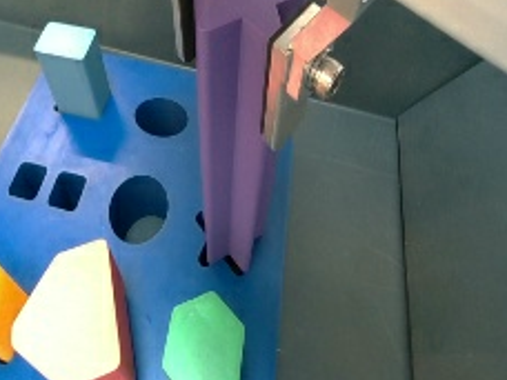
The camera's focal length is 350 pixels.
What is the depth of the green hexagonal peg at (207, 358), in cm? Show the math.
Physical size: about 3.5 cm
Edge pixels: (166, 354), (241, 362)
Apparent size = sqrt((241 - 166)^2 + (362 - 354)^2) = 75 px
Depth = focal length * physical size / apparent size = 350 * 3.5 / 75 = 16.3 cm
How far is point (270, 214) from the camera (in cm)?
25.4
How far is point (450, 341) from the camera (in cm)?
24.0
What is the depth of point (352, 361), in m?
0.256
